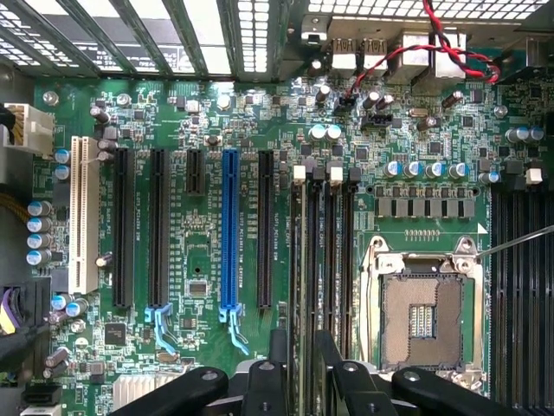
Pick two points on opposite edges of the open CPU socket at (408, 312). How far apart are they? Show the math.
Real size ≈ 7.8 cm
Opposite edges: (359, 312), (482, 313)
Apparent size = sqrt((482 - 359)^2 + (313 - 312)^2) = 123 px
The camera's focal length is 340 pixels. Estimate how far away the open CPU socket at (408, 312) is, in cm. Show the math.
Depth = focal length * real size / apparent size = 340 * 7.8 / 123 = 21.6 cm
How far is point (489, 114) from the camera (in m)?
0.212
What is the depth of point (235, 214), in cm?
19.7
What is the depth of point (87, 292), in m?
0.187
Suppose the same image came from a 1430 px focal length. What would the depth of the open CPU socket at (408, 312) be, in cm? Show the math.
Depth = focal length * real size / apparent size = 1430 * 7.8 / 123 = 90.7 cm
